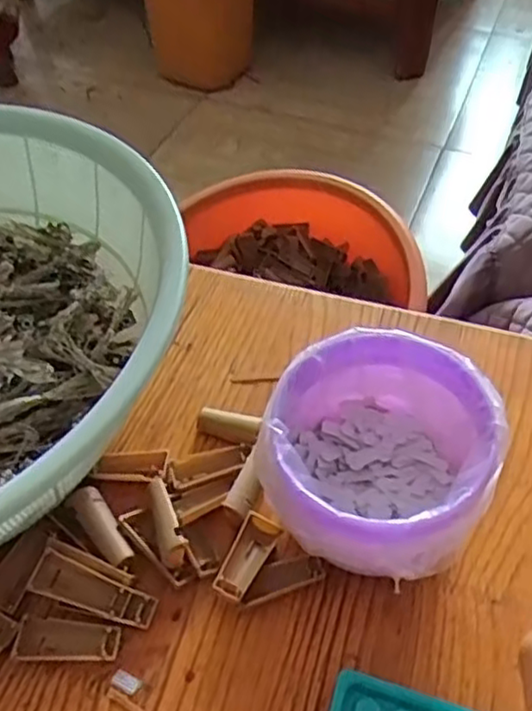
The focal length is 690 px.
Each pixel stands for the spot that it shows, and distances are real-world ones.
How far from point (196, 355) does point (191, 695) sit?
0.670 ft

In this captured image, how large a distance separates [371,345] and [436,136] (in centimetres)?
128.6

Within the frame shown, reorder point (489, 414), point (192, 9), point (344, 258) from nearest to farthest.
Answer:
point (489, 414)
point (344, 258)
point (192, 9)

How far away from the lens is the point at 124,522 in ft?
1.244

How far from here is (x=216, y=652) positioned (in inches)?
13.83

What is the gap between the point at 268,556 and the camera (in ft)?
1.228

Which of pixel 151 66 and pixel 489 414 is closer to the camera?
pixel 489 414

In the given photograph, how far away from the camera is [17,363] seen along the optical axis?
383 mm

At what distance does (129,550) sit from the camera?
37.4 centimetres

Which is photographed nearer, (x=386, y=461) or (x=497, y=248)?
(x=386, y=461)

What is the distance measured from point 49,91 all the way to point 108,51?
0.188m

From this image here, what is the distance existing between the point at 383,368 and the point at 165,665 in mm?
186

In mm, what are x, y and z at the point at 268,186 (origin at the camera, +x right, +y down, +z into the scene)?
(3, -208, 850)

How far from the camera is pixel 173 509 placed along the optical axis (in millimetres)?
383

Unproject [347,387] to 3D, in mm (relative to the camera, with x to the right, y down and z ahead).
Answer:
(45, 18, 383)

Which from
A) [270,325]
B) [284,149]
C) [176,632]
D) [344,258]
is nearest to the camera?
[176,632]

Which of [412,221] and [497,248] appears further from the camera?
[412,221]

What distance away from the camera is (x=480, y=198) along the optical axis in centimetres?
87.3

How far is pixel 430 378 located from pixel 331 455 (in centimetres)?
6.9

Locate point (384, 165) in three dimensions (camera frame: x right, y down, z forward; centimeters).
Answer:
(26.2, -41.8, 150.7)

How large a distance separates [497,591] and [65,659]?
222 millimetres

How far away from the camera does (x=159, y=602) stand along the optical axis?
365 millimetres

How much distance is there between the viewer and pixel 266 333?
1.567 ft
